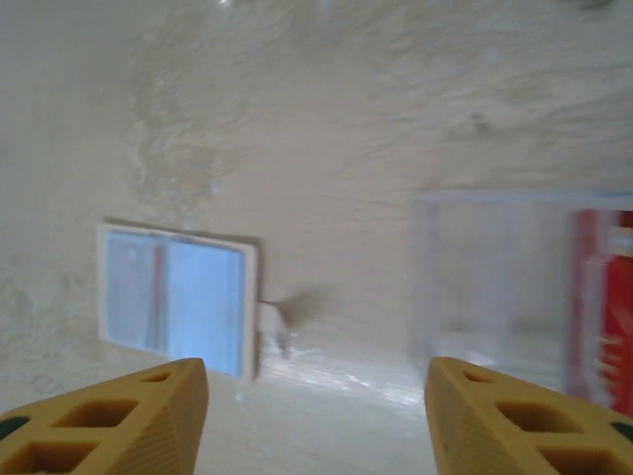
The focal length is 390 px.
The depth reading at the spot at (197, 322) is 29.9 centimeters.
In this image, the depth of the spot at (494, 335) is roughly 22.0 centimeters.
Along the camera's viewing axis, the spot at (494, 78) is 20.7 centimeters out.
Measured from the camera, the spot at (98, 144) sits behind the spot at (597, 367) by 17.3 centimeters.
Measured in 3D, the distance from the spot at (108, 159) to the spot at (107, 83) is 6.2 centimeters.
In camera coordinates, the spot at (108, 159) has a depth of 32.7 centimeters.
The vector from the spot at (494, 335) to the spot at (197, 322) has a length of 20.8 centimeters.
